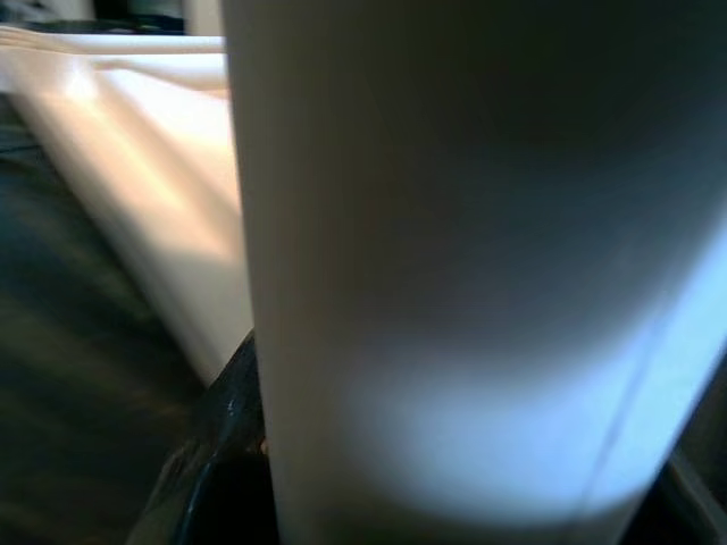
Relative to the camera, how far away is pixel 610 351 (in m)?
0.055

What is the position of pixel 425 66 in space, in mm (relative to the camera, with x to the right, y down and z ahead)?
(6, -20, 45)

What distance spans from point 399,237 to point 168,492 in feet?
0.141

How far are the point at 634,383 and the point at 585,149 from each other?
32mm

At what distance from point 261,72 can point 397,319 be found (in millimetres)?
32

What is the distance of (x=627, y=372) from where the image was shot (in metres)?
0.057

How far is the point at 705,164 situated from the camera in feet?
0.154

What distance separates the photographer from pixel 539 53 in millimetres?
43

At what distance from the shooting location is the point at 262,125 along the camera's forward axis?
2.09 inches

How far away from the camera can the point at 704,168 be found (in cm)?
4.7

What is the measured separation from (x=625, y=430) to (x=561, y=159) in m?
0.038

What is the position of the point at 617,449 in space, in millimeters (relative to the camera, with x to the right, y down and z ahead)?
(34, 25, 61)

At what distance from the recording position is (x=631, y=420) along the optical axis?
0.060 metres

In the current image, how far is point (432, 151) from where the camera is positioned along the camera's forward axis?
0.047 metres

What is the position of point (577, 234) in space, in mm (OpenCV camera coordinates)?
(24, -3, 50)

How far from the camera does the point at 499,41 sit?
0.139ft

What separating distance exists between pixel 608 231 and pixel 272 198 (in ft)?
0.127
